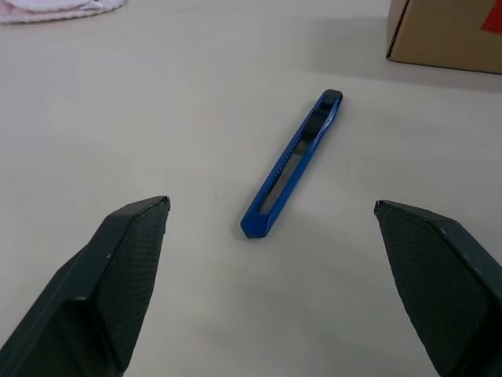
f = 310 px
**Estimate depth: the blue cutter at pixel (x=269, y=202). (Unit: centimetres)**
15 centimetres

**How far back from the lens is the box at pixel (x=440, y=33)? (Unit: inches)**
8 inches

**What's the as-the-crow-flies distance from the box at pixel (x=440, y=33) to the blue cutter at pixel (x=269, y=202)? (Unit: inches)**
7 inches

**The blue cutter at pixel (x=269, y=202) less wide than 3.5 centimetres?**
yes

